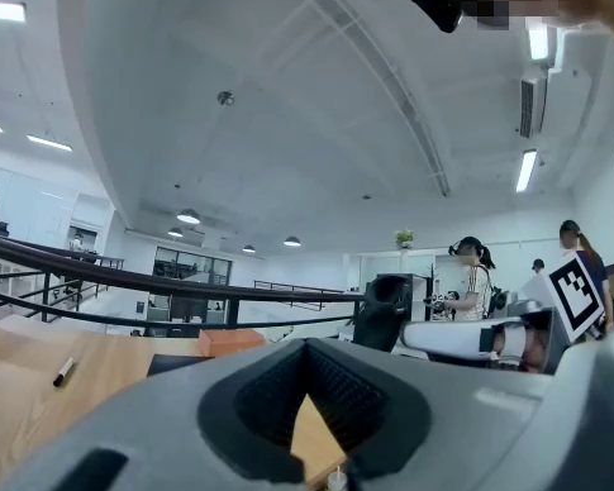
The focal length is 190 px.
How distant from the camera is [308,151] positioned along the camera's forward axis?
344.5 centimetres

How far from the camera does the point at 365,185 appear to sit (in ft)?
14.47

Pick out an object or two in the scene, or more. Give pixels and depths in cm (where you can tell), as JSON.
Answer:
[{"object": "pen", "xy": [63, 370]}, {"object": "notebook", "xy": [179, 365]}, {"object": "box", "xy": [232, 342], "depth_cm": 67.0}]

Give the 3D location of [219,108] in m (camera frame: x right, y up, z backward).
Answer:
(-1.362, 2.172, -2.468)

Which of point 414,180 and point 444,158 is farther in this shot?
point 414,180

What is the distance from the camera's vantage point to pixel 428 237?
431.8 cm

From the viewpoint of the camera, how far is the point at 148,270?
17.674 ft

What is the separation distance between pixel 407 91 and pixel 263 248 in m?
6.17

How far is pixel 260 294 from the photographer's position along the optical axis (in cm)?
117.2

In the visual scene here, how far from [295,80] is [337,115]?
848 millimetres

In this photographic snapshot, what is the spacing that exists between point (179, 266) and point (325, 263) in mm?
5185

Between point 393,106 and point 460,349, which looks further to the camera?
point 393,106

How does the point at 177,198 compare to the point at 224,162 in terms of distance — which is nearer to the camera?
the point at 224,162

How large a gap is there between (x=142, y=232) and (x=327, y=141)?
6.20 meters

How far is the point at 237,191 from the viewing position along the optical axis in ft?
16.19

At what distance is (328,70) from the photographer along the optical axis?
191.6 cm

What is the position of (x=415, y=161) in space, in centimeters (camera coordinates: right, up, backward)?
(216.9, 167.7, -335.3)

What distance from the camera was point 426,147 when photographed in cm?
274.2
